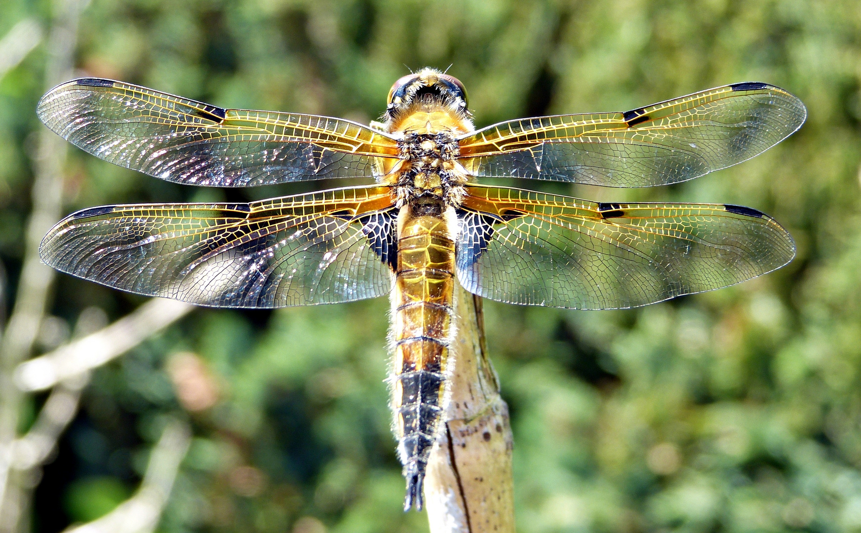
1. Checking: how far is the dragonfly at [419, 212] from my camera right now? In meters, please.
Roughly 0.097 meters.
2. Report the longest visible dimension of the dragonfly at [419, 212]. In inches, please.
Approximately 2.7 inches.
